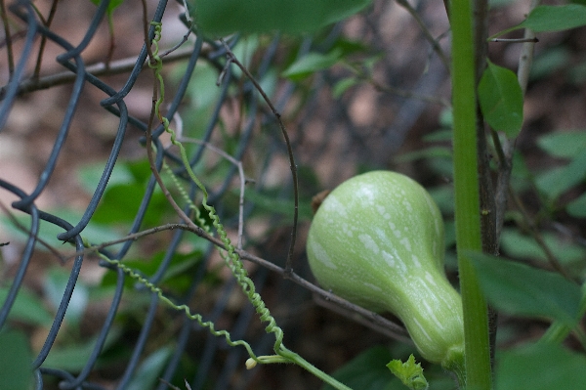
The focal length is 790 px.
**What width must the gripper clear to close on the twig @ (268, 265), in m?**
0.003 m

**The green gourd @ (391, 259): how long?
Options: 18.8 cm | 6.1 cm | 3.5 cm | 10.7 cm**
10.7 cm

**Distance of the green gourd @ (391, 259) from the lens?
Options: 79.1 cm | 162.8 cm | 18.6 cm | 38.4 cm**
38.4 cm

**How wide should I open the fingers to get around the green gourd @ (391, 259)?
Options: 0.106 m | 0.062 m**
0.062 m

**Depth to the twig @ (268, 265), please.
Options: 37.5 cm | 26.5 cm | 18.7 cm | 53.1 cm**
37.5 cm

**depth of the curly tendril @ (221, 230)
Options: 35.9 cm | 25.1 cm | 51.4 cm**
35.9 cm

